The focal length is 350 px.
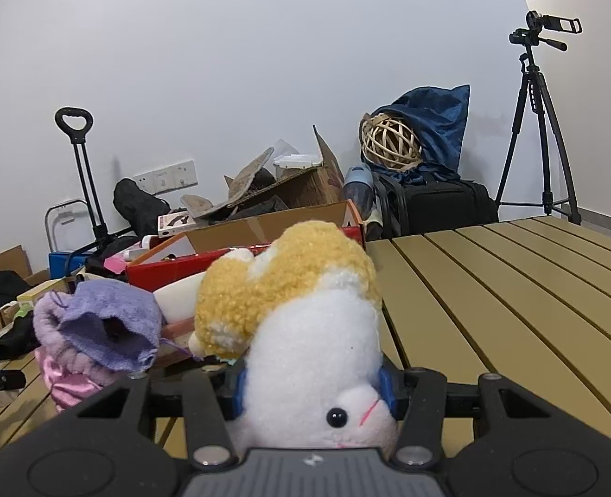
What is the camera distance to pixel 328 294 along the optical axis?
0.120 meters

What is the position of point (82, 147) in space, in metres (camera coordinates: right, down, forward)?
(-0.736, -0.345, 0.935)

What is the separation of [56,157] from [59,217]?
0.265m

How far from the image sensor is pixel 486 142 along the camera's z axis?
3.665 ft

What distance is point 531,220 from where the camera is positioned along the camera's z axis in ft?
1.845

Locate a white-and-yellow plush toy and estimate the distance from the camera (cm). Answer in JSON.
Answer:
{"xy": [308, 332], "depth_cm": 10.6}

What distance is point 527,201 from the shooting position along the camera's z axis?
44.78 inches

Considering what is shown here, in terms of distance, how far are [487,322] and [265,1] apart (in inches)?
49.09

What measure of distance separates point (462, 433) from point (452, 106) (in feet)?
3.164

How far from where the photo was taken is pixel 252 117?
1.123 m

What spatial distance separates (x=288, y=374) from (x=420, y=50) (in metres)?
1.275

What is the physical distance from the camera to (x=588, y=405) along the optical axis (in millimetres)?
144

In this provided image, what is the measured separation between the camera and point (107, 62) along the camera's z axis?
1.056 metres

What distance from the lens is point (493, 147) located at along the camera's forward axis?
112.0cm

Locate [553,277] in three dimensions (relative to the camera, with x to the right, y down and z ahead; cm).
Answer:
(28.4, 2.8, 32.0)

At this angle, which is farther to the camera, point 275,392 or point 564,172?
point 564,172

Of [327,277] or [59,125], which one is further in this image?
[59,125]

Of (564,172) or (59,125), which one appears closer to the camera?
(564,172)
